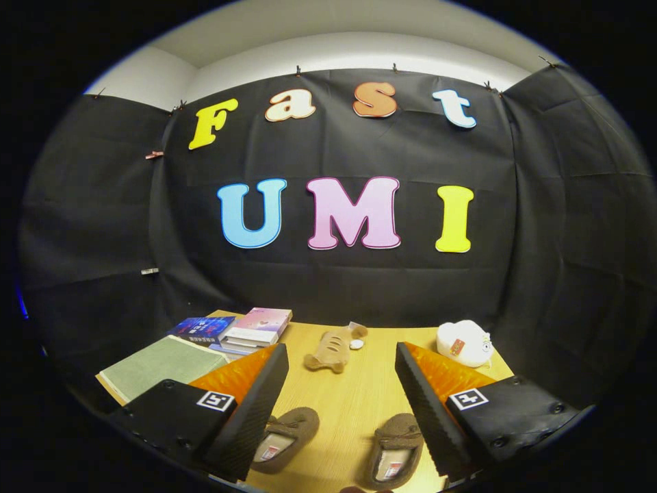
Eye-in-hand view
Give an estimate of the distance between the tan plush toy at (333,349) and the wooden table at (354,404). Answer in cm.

19.5

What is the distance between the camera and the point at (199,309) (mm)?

1044

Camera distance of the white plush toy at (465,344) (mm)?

425

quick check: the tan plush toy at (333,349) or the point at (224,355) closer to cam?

point at (224,355)

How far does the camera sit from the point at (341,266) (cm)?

86.4

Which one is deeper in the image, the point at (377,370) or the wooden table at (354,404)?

point at (377,370)

